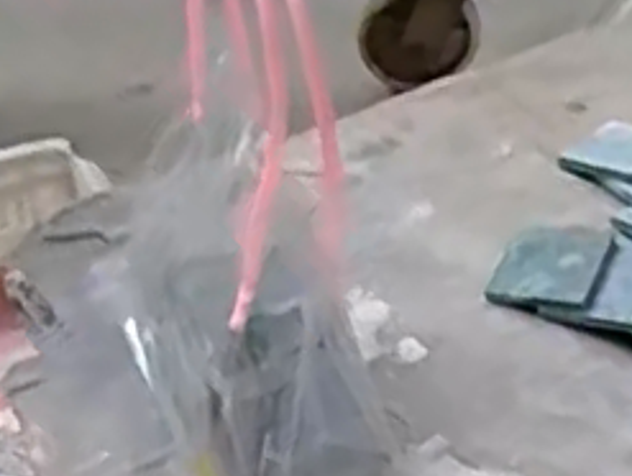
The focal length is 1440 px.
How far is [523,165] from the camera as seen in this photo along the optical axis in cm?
71.6

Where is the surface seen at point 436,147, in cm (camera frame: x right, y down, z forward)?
(6.1, -4.6, 73.1)

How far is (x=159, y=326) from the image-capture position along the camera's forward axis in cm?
57.0

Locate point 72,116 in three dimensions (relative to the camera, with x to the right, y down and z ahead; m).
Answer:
(-0.257, -0.128, 1.563)

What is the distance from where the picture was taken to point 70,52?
152.3 cm

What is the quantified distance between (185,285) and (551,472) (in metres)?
0.163

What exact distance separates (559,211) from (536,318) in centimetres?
7.2

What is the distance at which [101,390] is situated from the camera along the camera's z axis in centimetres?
59.4

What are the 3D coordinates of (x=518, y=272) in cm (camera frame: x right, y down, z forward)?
(9.2, 1.6, 65.0)

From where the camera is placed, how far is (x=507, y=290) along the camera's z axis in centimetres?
64.5

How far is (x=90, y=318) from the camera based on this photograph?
63.0 cm

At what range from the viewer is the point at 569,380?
610 mm

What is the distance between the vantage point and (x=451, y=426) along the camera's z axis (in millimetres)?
586

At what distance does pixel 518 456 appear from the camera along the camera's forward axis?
57.6 centimetres
